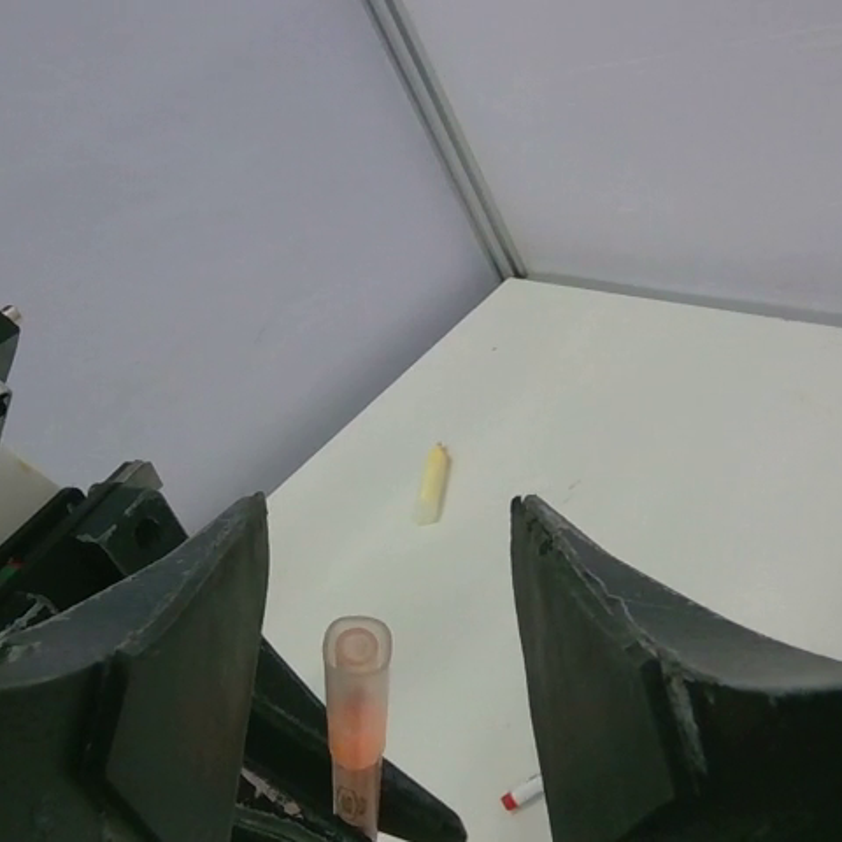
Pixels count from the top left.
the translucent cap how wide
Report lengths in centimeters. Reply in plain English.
Approximately 1.1 cm.
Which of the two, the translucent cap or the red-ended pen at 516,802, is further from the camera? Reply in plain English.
Farther: the red-ended pen
